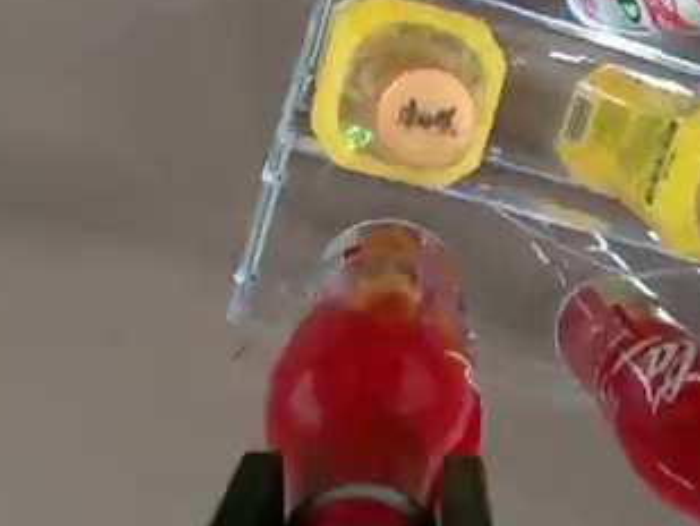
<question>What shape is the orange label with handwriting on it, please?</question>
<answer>Round</answer>
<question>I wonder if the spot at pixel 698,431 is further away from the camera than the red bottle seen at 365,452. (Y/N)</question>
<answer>Y.</answer>
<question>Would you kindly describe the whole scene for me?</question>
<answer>A gripper's dark fingers are at the bottom of the view, around a bottle of red liquid. Another red bottle is on the right, and a clear plastic rack or tray holds yellow containers above them. The surface underneath is a plain greyish brown.</answer>
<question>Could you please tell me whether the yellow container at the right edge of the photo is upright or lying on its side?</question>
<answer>Lying on its side</answer>
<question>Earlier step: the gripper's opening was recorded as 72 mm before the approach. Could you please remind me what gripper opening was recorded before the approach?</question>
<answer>The recorded gripper opening was 72 mm.</answer>
